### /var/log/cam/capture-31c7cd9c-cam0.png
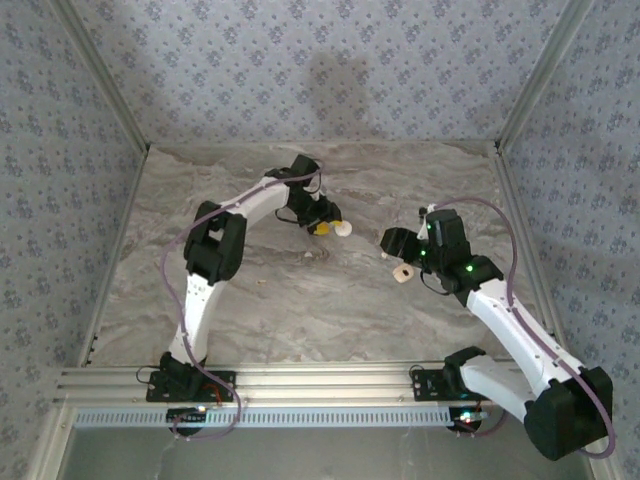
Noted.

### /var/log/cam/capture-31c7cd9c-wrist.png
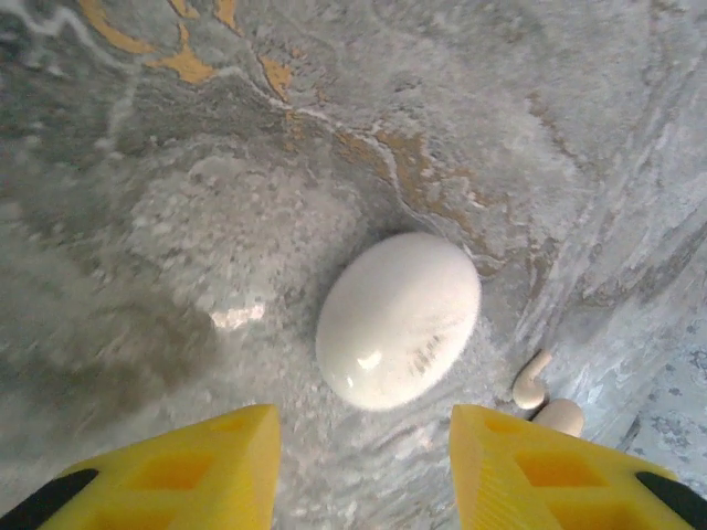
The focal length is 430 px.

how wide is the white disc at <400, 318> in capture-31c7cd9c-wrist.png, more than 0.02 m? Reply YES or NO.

YES

